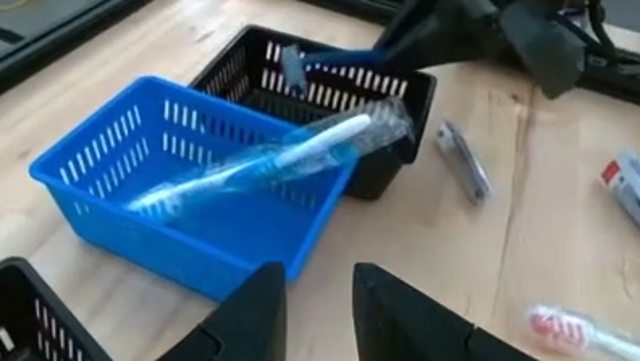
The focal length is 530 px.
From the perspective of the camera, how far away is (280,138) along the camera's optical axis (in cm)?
32.5

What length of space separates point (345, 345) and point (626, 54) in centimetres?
46.8

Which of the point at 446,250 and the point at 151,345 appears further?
the point at 446,250

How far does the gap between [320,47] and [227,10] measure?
18.2 centimetres

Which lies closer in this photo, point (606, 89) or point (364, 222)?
point (364, 222)

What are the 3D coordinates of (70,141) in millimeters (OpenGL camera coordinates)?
(-140, 22, -282)

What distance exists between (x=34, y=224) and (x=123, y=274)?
0.07 meters

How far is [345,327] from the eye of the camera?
0.949 ft

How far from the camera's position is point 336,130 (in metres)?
0.29

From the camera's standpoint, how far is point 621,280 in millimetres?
354

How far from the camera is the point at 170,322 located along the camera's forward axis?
0.27m

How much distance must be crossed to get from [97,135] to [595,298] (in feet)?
1.05

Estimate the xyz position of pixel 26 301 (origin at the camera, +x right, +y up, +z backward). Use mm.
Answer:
(-134, -55, -226)

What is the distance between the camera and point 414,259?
33.5 cm

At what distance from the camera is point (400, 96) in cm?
41.2

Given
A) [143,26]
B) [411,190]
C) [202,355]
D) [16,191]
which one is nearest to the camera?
[202,355]

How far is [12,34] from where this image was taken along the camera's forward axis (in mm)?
1943

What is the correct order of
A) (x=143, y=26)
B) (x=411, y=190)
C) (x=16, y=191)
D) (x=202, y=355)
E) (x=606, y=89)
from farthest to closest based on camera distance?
(x=606, y=89)
(x=143, y=26)
(x=411, y=190)
(x=16, y=191)
(x=202, y=355)

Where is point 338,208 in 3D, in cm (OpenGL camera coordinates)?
(1.2, -1.9, -35.9)

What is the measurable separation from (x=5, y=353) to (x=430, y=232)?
10.19 inches

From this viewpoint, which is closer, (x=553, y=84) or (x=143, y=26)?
(x=553, y=84)

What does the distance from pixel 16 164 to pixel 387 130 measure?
9.65 inches

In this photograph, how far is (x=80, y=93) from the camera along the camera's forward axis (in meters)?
0.41
